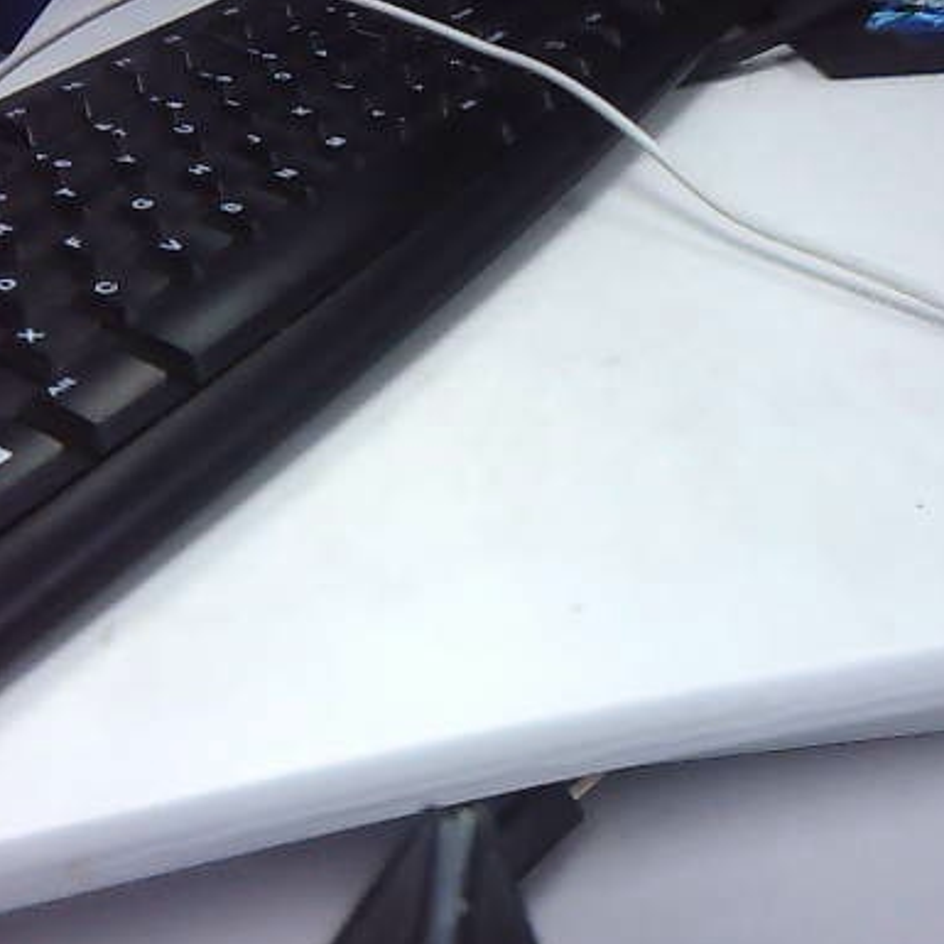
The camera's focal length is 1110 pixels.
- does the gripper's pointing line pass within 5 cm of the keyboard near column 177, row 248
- Nope
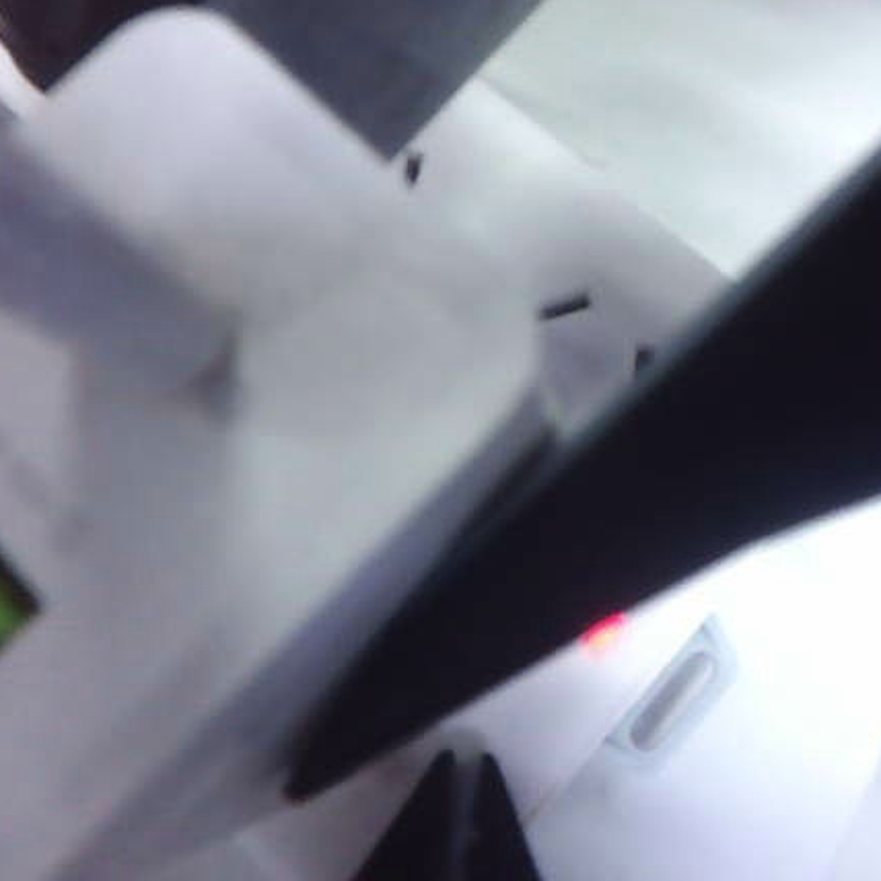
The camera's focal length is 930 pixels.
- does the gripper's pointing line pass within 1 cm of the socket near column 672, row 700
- Nope
